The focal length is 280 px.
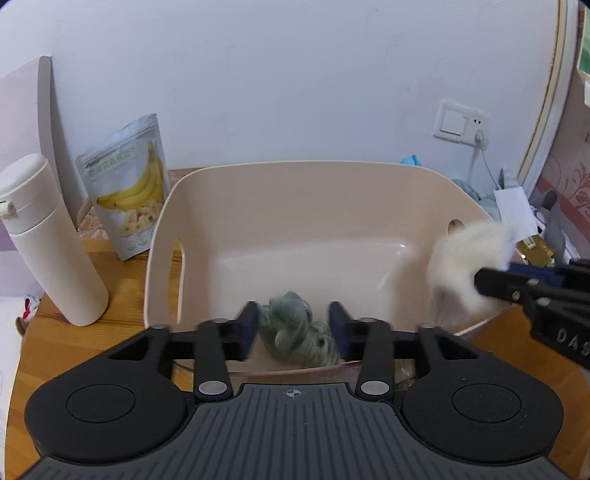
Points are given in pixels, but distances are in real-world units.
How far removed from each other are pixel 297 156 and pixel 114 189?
346 mm

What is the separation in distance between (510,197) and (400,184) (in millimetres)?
204

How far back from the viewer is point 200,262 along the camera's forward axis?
282mm

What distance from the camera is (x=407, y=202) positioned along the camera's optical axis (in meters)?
0.320

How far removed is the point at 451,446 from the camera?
0.037 metres

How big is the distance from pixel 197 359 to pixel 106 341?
23.3 cm

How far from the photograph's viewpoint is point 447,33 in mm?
362

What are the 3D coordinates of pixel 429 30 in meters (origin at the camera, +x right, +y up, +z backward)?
(0.259, 0.406, -0.360)

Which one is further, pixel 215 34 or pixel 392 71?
pixel 392 71

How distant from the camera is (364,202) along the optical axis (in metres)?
0.313

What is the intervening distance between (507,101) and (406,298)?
0.605 m

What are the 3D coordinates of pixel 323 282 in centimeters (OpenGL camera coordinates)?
(3.3, -4.4, -30.8)

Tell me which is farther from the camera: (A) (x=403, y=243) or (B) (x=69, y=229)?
(A) (x=403, y=243)

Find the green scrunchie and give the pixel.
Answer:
[299,336]

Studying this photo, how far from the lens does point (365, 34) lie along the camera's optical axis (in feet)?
1.214

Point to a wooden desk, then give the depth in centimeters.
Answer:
(114, 314), 24.8 centimeters

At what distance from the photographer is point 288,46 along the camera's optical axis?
37.4 cm

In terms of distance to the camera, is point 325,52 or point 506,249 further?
point 325,52

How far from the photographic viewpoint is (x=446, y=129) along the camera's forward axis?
1.671 ft
